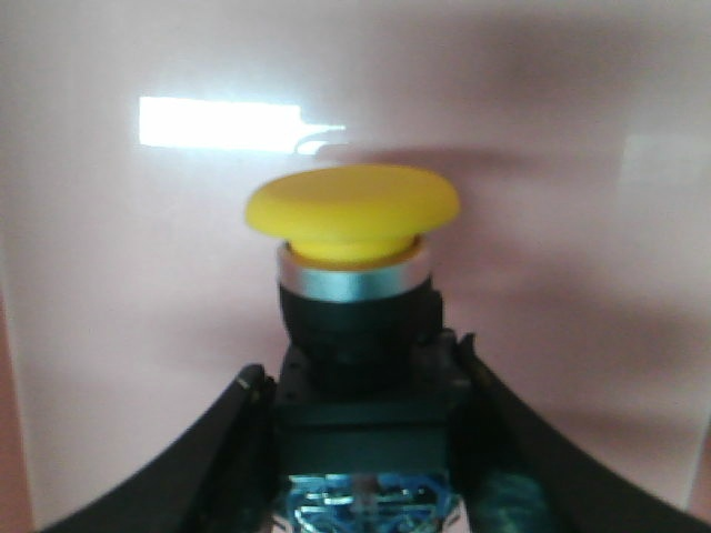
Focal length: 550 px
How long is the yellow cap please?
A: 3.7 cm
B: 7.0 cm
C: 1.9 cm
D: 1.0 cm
A
